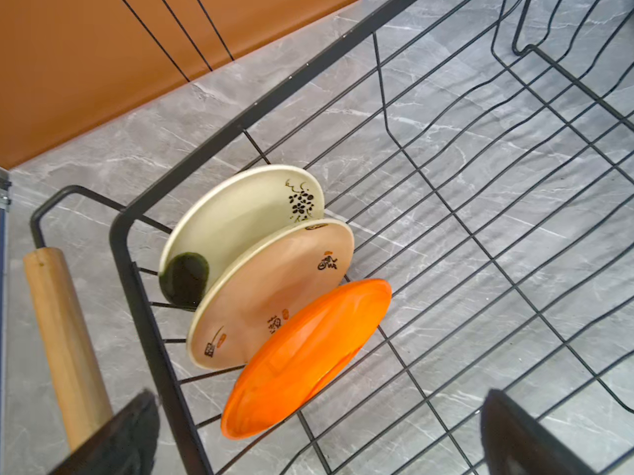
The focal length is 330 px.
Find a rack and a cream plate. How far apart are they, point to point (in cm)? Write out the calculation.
Rack: pixel (565, 181), depth ~ 32.1 cm
Cream plate: pixel (294, 266), depth ~ 28.6 cm
Offset across the image ~ 26.8 cm
Depth offset = 32.1 - 28.6 = 3.5 cm
Total distance = sqrt(offset across the image**2 + depth offset**2) = sqrt(26.8**2 + 3.5**2) = 27.0 cm
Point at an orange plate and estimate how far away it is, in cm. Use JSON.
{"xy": [300, 359], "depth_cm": 23.1}
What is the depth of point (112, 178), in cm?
44.7
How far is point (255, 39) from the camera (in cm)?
47.3
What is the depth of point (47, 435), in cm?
36.3
